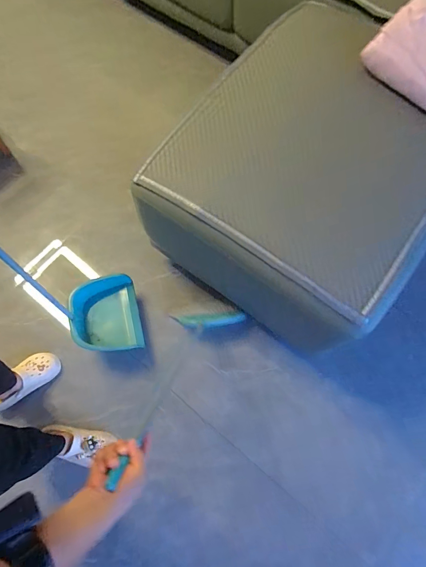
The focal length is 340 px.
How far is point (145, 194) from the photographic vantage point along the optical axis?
0.93m

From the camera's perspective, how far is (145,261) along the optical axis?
1366 mm

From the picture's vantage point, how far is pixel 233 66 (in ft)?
3.58

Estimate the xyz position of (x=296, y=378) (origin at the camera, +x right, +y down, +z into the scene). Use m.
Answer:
(0.283, 0.335, 1.157)

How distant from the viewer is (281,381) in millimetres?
1162

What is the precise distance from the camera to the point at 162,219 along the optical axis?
0.97m

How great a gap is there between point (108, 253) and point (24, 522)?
3.697 feet

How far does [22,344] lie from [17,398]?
21.1cm

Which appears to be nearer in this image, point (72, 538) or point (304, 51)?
point (72, 538)

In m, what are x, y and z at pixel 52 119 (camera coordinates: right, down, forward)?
(-0.773, -0.770, 1.634)

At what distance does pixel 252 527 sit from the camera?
1039 mm

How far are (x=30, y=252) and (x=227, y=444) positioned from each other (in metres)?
1.08

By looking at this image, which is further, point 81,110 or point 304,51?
point 81,110

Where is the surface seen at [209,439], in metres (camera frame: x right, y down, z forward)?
(-0.014, 0.555, 1.126)

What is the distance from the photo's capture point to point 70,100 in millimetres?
1690

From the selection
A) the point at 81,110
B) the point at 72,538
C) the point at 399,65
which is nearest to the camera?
the point at 72,538

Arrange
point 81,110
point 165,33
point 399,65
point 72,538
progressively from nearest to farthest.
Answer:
point 72,538, point 399,65, point 81,110, point 165,33

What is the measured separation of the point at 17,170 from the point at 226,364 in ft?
4.12

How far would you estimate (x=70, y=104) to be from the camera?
1.67 meters

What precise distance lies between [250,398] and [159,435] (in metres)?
0.35

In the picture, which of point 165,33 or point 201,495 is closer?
point 201,495

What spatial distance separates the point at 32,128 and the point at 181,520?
5.744ft

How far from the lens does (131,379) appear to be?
114.9 centimetres
